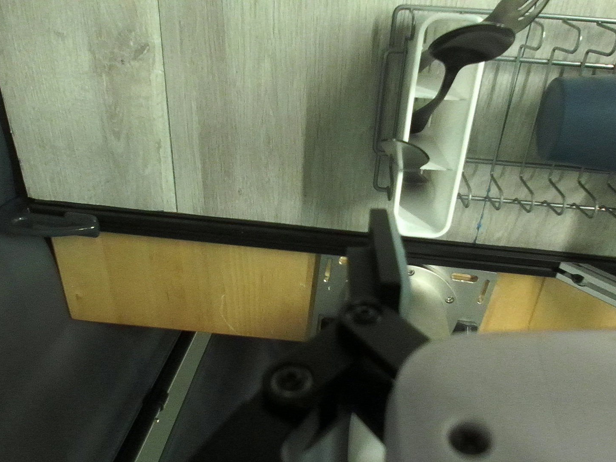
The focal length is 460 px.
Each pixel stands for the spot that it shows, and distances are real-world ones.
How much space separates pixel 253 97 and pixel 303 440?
1.198 ft

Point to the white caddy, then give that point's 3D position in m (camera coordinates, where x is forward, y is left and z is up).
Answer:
(463,145), at (0.349, -0.120, 0.066)

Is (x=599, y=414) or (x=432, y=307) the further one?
(x=432, y=307)

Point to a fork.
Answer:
(519, 12)

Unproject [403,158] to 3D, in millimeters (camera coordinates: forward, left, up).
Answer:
(344, -72, 55)

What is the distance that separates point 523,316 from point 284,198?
29.1 centimetres

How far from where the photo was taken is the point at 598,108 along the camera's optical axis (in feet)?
1.018

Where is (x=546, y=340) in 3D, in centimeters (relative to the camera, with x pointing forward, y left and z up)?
(7.7, -4.1, -1.9)

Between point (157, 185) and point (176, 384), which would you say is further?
point (176, 384)

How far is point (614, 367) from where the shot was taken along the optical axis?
71 mm

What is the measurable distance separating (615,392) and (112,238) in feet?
1.688

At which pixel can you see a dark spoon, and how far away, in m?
(478, 42), 0.258 m

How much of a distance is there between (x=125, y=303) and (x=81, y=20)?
0.304m

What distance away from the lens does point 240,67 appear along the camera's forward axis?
409mm

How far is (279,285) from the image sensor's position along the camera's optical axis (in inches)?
20.38

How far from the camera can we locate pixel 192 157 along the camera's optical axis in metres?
0.454

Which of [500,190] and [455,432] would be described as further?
[500,190]

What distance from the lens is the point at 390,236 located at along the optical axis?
0.413ft

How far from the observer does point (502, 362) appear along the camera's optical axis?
74 mm

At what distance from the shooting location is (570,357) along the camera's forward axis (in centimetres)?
7.4
